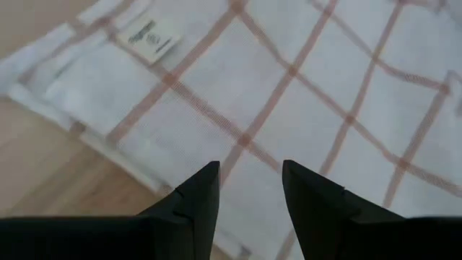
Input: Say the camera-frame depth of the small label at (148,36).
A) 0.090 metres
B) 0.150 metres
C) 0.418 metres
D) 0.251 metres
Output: B
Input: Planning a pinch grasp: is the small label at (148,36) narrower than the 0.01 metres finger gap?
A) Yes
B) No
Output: B
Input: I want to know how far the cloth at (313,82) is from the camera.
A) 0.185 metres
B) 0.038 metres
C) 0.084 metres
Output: A
